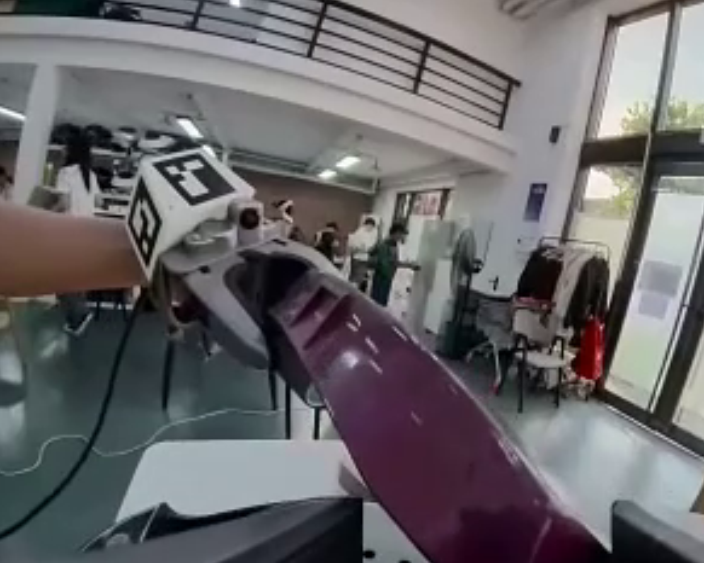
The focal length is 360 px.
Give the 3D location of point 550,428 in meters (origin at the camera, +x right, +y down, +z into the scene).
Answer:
(1.491, 1.157, 2.399)

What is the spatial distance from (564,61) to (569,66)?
0.136 m

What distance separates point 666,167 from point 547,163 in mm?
1462

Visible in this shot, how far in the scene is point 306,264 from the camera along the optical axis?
0.327 metres

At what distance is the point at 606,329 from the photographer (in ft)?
9.762

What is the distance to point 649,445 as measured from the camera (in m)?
2.071

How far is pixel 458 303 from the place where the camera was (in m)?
4.291

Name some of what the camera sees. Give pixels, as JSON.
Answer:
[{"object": "lid", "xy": [410, 426]}]

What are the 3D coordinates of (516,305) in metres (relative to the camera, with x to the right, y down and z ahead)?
(1.467, 0.202, 3.075)

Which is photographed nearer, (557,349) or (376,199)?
(557,349)

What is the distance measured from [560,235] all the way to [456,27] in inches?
120.73

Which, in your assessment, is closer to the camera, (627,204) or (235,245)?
(235,245)

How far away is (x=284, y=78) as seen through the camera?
3.855 meters

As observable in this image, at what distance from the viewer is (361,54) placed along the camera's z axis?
414.8cm

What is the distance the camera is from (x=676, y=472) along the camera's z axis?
168.8 centimetres

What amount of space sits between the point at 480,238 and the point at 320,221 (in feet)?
11.356

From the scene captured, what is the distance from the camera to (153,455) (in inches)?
25.07
